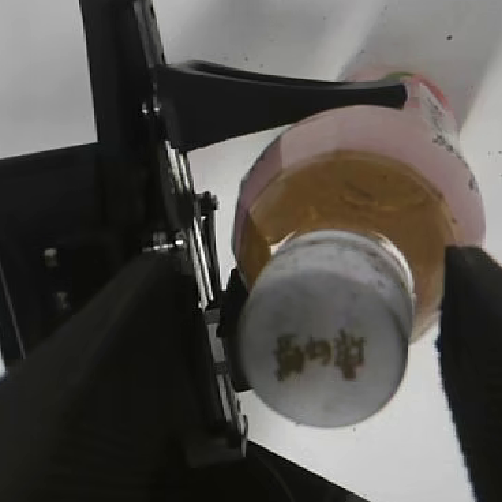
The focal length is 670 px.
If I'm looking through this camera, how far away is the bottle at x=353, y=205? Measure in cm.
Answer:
It's about 13.5 cm away.
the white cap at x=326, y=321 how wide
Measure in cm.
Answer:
It measures about 2.6 cm.
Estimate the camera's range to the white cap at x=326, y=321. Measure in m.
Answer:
Around 0.101 m.
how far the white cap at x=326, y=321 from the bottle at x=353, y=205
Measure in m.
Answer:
approx 0.037 m
